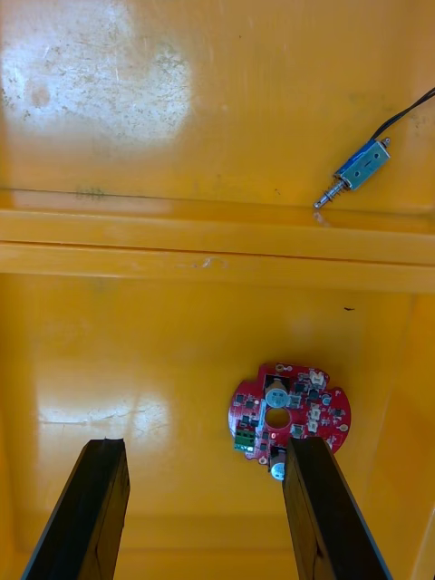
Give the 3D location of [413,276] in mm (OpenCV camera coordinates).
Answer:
(106, -2, 183)

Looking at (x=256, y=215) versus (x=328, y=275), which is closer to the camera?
(x=328, y=275)

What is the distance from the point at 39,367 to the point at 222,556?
0.240m

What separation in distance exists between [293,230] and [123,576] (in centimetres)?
33.8

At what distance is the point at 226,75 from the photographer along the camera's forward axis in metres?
0.210

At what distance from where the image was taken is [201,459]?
292 mm

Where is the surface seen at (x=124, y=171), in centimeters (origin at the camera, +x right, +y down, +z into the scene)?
(-5.3, -6.9, 22.4)

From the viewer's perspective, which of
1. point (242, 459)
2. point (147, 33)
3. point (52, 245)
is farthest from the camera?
point (242, 459)

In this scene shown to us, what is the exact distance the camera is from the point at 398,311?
0.854 ft

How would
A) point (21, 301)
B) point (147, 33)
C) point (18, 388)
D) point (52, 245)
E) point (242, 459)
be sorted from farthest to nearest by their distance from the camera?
1. point (242, 459)
2. point (18, 388)
3. point (21, 301)
4. point (147, 33)
5. point (52, 245)

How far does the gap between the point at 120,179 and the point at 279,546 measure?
345 mm

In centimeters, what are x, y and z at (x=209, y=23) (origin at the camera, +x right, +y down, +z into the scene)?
(0.1, -14.8, 20.2)

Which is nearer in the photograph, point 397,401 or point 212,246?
point 212,246

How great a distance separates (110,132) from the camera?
21.7 cm

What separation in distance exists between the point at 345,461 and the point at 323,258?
0.692ft

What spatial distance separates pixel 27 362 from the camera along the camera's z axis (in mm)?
261

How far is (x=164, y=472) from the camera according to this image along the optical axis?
29.4cm

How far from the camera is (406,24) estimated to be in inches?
8.11

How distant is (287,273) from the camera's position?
0.588 ft

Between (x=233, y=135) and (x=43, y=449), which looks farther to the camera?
(x=43, y=449)

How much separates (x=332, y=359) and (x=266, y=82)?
0.644 ft

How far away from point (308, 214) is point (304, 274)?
6.1 centimetres

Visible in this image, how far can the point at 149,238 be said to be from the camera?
171 millimetres
